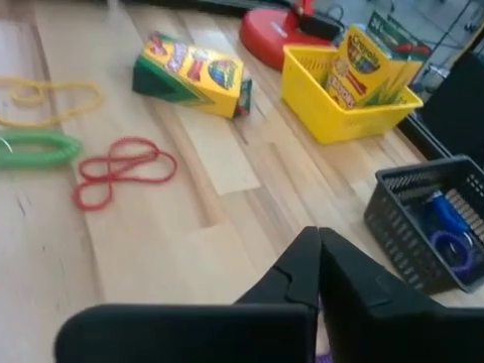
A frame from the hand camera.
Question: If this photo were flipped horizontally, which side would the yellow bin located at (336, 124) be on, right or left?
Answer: Left.

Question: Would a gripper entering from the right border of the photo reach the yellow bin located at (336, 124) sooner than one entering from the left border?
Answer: Yes.

